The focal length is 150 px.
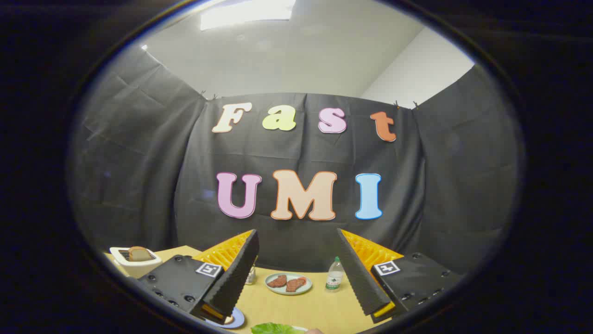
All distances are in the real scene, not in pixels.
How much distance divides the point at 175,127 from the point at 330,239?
1342mm

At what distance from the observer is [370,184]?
780 mm

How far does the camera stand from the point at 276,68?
1.406 m

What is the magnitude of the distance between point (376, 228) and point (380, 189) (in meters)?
0.253

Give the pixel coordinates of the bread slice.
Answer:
(140, 253)

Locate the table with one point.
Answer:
(315, 308)

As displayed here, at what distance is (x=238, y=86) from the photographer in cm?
156.6

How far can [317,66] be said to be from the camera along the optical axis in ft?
4.593

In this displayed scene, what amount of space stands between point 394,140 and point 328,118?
46.7 centimetres

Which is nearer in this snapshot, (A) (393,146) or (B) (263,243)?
(B) (263,243)

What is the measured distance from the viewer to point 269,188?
2.676ft

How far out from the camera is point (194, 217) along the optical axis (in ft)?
2.515

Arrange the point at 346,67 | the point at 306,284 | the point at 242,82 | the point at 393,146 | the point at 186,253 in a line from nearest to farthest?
the point at 306,284
the point at 186,253
the point at 393,146
the point at 346,67
the point at 242,82

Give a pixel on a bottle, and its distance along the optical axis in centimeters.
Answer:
(334, 275), 41.9 centimeters

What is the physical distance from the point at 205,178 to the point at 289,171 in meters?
0.554

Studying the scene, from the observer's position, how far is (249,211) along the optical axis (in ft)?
2.584

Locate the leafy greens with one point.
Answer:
(273, 329)

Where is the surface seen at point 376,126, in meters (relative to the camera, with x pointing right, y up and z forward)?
(0.498, 0.347, 0.869)

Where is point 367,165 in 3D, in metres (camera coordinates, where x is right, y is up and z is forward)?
(0.382, 0.050, 0.815)

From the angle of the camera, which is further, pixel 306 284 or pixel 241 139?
pixel 241 139

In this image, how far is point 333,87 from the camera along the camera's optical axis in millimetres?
1737
